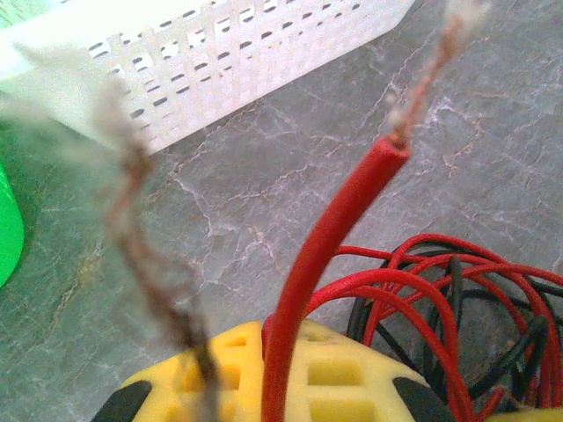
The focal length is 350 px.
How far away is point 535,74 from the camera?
0.209 m

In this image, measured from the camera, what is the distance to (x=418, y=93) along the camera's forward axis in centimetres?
20.5

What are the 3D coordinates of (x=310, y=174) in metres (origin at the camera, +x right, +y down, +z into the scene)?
(0.018, -0.020, 0.186)

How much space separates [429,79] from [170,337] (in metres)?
0.203

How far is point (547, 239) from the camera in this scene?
0.545 ft

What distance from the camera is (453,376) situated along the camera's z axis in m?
0.111

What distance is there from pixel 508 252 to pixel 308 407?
15.2cm

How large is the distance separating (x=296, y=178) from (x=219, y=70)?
2.62 inches

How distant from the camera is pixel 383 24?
20.2 centimetres

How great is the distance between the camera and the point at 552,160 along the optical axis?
0.184 meters

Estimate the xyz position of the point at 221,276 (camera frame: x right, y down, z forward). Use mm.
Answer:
(-27, 31, 165)

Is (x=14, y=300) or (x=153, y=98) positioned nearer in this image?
(x=153, y=98)

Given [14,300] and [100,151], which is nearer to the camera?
[14,300]

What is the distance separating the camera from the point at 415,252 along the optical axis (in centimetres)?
16.2

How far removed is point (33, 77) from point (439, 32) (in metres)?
0.233

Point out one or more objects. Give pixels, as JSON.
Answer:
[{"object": "blurred bare strand", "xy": [132, 229]}, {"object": "red cable", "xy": [339, 220]}]

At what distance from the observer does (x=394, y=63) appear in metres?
0.216

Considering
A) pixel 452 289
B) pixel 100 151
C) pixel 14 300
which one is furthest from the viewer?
pixel 100 151
